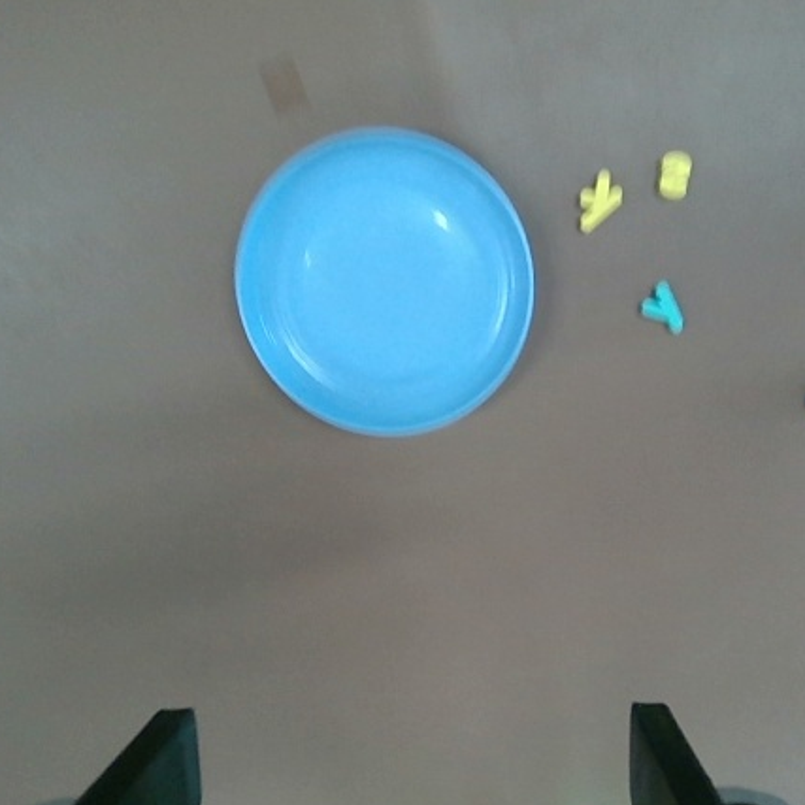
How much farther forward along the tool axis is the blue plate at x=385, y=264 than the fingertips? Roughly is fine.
Around 0.35 m to go.

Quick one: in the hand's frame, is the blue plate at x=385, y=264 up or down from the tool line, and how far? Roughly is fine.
The gripper should go 0.15 m up.

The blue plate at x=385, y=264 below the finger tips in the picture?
No.

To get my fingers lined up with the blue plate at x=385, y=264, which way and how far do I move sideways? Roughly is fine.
0.04 m to the left, more or less.

